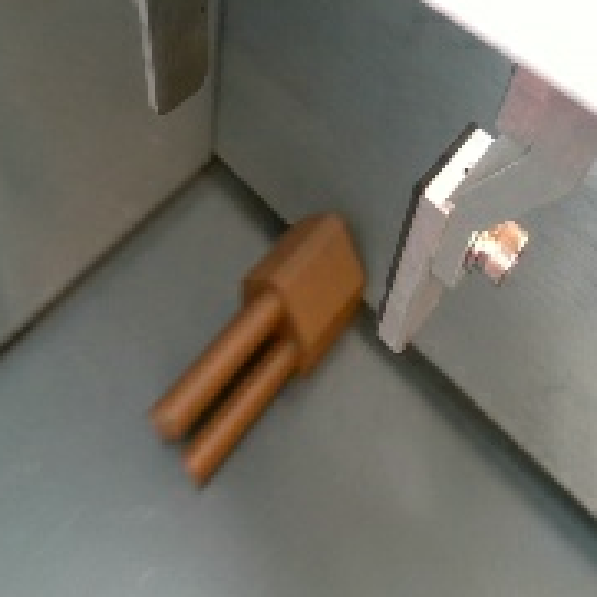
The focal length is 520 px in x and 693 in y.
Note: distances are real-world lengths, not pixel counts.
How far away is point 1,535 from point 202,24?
0.16 m

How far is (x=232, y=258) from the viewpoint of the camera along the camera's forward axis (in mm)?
261

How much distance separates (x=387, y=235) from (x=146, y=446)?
0.420 feet

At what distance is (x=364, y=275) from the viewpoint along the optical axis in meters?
0.25

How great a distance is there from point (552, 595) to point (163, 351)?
17.4 cm

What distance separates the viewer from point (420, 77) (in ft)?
0.78

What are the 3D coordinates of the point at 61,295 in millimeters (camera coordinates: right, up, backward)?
(-114, 1, -238)

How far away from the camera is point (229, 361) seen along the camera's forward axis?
0.20 m

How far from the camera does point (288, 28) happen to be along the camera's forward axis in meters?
0.26

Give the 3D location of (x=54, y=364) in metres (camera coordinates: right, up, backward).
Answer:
(-0.110, -0.022, -0.223)

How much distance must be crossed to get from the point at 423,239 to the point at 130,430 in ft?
0.49

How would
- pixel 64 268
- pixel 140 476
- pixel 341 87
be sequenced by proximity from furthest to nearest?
pixel 341 87
pixel 64 268
pixel 140 476

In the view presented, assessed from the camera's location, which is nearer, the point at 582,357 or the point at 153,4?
the point at 153,4

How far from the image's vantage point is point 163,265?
0.25m

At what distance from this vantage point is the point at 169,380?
0.23 meters

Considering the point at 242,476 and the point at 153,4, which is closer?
the point at 153,4

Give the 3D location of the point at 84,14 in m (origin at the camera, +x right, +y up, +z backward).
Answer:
(-0.099, 0.099, -0.228)

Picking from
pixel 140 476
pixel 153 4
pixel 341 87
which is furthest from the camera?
pixel 341 87

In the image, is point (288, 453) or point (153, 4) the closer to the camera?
point (153, 4)

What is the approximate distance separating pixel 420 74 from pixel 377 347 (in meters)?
0.10

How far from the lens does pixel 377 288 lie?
244mm

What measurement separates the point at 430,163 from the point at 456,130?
0.01 metres

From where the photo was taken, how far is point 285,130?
26.3 centimetres
